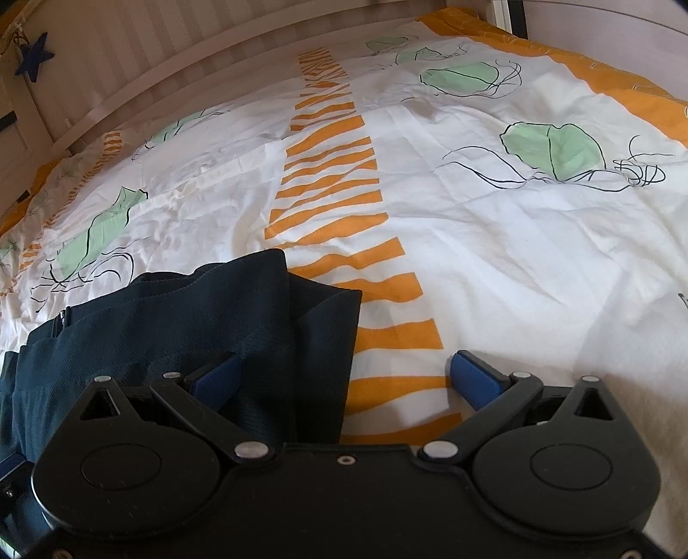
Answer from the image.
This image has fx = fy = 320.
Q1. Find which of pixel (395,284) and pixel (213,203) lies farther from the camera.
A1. Seen from the camera, of pixel (395,284) and pixel (213,203) the further one is pixel (213,203).

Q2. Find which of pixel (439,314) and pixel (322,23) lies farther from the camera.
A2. Seen from the camera, of pixel (439,314) and pixel (322,23) the further one is pixel (322,23).

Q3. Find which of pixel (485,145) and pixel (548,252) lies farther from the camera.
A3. Seen from the camera, of pixel (485,145) and pixel (548,252) the further one is pixel (485,145).

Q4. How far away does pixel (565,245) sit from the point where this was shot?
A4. The distance between the lens and pixel (565,245) is 14.2 cm.

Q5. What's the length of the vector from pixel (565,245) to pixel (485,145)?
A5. In the real scene, pixel (565,245) and pixel (485,145) are separated by 14.4 cm, point to point.

